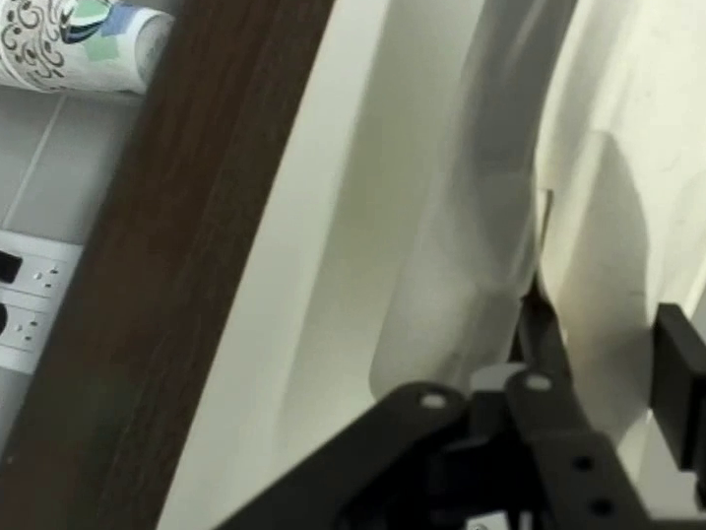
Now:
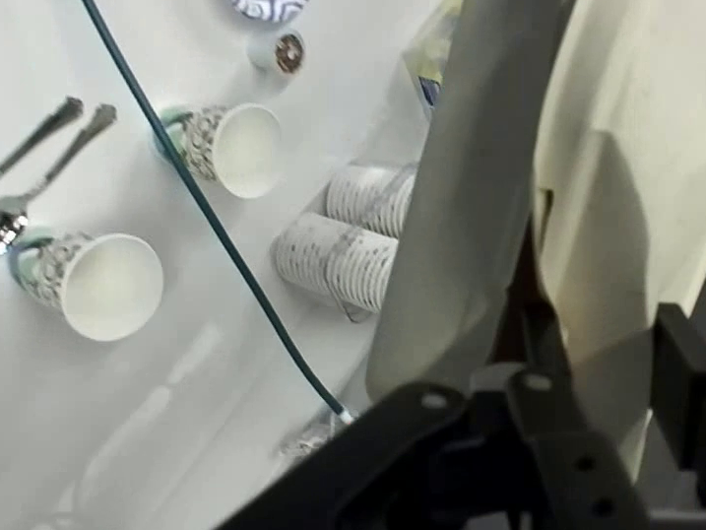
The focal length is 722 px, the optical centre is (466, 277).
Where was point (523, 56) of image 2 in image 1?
moved
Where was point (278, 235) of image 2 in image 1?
out of view
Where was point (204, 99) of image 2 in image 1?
out of view
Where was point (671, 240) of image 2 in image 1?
moved
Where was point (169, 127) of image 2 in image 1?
out of view
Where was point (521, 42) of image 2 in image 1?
moved
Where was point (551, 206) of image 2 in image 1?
moved
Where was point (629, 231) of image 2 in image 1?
moved
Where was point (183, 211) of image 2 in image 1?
out of view
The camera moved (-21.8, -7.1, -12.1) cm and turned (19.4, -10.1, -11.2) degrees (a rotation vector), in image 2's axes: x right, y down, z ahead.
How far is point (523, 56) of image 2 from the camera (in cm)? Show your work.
In image 1: it moved, so can't triangulate
Estimated depth ≈ 14.8 cm
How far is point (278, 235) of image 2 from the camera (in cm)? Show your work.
In image 1: out of view, so can't triangulate
Estimated depth ≈ 88.0 cm
